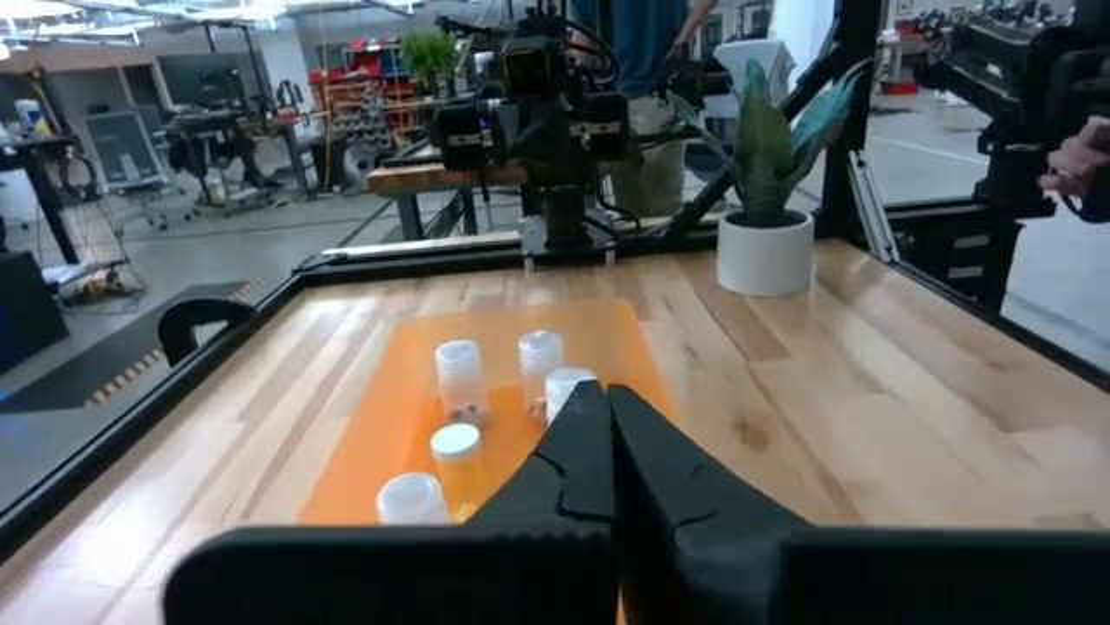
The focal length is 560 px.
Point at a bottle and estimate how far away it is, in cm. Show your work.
Pixel: (463, 398)
Edge pixels: (439, 387), (482, 381)
Apparent span = sqrt((482 - 439)^2 + (387 - 381)^2) = 43 px
Actual span: about 3.1 cm
Distance from the camera = focal length * actual span / apparent span = 560 * 3.1 / 43 = 40.4 cm
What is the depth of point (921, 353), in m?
0.460
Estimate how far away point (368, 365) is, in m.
0.539
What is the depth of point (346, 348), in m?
0.577
